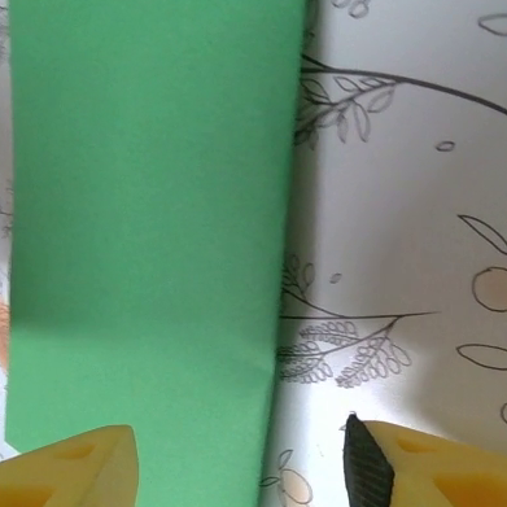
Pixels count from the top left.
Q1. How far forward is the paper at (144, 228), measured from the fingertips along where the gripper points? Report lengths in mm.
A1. 53

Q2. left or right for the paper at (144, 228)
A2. left

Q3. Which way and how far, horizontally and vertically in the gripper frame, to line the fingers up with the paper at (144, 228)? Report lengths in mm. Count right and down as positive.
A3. -25, -21

